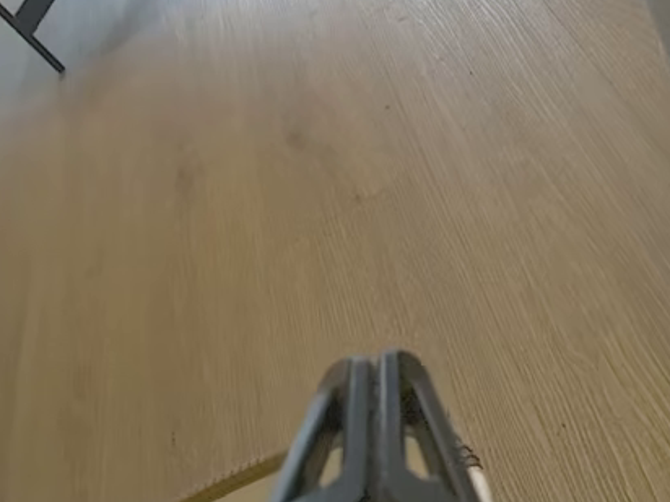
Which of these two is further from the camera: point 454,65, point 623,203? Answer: point 454,65
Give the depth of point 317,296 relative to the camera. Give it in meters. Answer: 0.764 metres
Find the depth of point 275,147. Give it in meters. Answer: 0.947 metres
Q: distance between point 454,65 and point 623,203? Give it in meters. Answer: 0.291 metres
